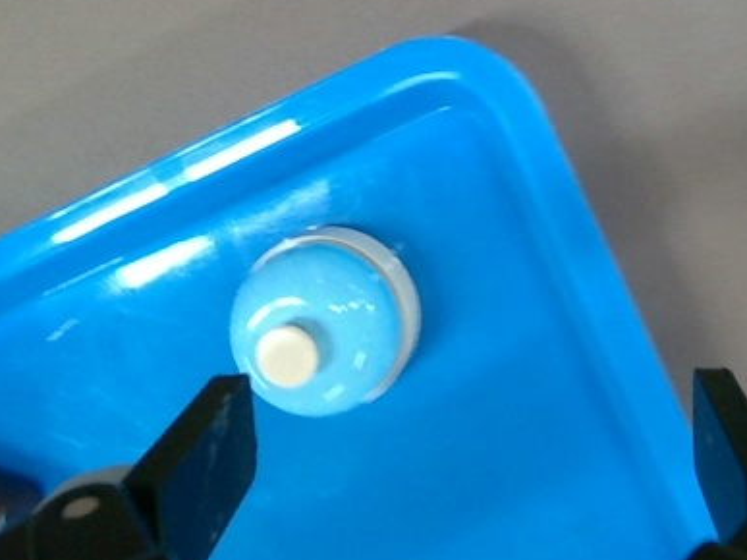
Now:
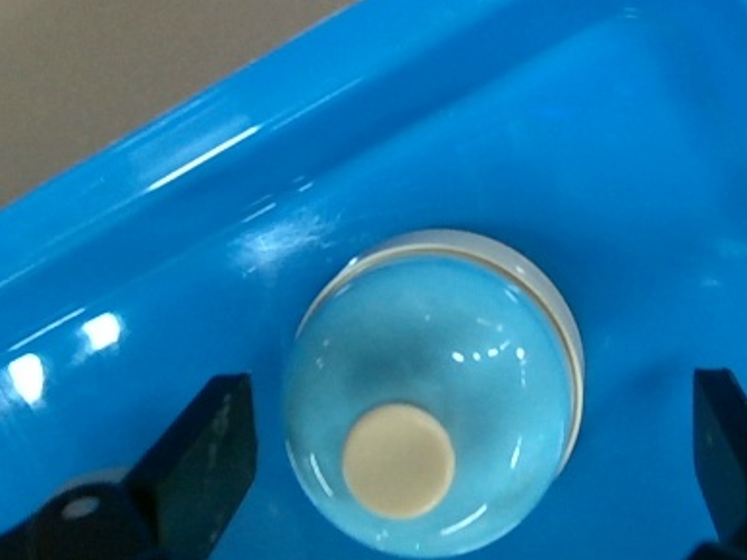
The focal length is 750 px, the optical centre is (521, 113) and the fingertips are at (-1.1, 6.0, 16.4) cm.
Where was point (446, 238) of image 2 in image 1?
[341, 234]
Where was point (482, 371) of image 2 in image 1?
[346, 313]
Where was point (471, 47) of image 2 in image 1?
[352, 125]
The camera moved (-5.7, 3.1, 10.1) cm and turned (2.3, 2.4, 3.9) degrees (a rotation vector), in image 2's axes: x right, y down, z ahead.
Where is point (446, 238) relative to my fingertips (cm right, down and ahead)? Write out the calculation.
In image 1: (341, 234)
Lens distortion: small
With the camera's turn undone = (341, 234) rotated by (-2.3, -2.4, -3.9) degrees = (316, 280)
Parallax in x = 316 − 446 = -130 px
Pixels from centre = 316 − 521 = -205 px
Depth = (focal length × move right − pixels from centre × move ahead) / parallax = (750 × (-5.7) − (-205) × 10.1) / (-130) = (-4275 − (-2070.5)) / (-130) = -2204.5 / (-130) = 17.0 cm
Right of the camera = (x − centre x) × depth / focal length = (446 − 521) × 17.0 / 750 = -1.7 cm
Down from the camera = (y − centre y) × depth / focal length = (238 − 113) × 17.0 / 750 = 2.8 cm
From the fingertips = (right, down, depth) − fingertips = (-1.7, 2.8, 17.0) − (-1.1, 6.0, 16.4) = (-0.6, -3.2, 0.6) cm
Would closing now pinch that exact spot? no
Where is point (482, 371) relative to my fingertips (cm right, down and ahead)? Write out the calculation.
In image 1: (346, 313)
Lens distortion: small
With the camera's turn undone = (346, 313) rotated by (-2.3, -2.4, -3.9) degrees = (326, 361)
Parallax in x = 326 − 482 = -156 px
Pixels from centre = 326 − 521 = -195 px
Depth = (focal length × move right − pixels from centre × move ahead) / parallax = (750 × (-5.7) − (-195) × 10.1) / (-156) = (-4275 − (-1969.5)) / (-156) = -2305.5 / (-156) = 14.8 cm
Right of the camera = (x − centre x) × depth / focal length = (482 − 521) × 14.8 / 750 = -0.8 cm
Down from the camera = (y − centre y) × depth / focal length = (371 − 113) × 14.8 / 750 = 5.1 cm
From the fingertips = (right, down, depth) − fingertips = (-0.8, 5.1, 14.8) − (-1.1, 6.0, 16.4) = (0.3, -0.9, -1.6) cm
Would closing now pinch that exact spot? maybe
